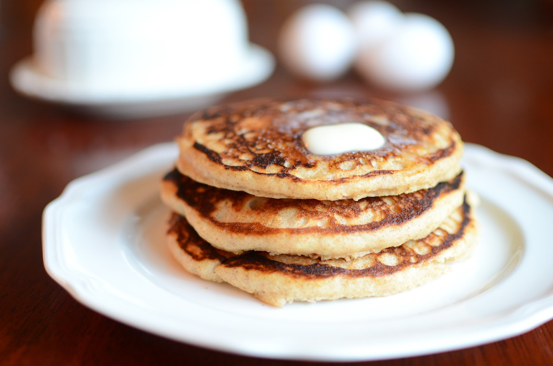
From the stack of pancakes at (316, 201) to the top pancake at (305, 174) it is 11 mm.
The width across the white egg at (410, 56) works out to 44 mm.
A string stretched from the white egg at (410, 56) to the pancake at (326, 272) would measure 292 mm.
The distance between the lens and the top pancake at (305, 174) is 297 mm.
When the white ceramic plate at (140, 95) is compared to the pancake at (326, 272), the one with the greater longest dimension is the white ceramic plate.
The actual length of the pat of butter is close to 30 mm.
